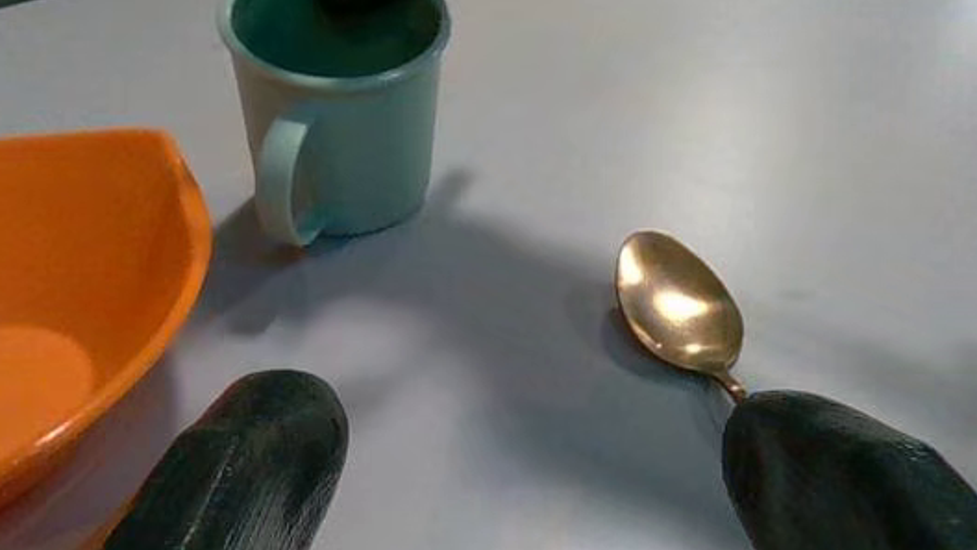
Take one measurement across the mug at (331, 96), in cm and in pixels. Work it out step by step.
Actual span ≈ 7.3 cm
Edge pixels: (244, 114), (438, 75)
Apparent span = √((438 − 244)² + (114 − 75)²) = 198 px
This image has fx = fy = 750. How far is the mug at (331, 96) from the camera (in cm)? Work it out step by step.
Distance = focal length × actual span ÷ apparent span = 750 × 7.3 ÷ 198 = 27.7 cm
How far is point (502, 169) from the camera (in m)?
0.34
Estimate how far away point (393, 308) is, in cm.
27.0
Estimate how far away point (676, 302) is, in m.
0.26
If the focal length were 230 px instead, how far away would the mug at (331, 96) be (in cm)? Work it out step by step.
Distance = focal length × actual span ÷ apparent span = 230 × 7.3 ÷ 198 = 8.5 cm
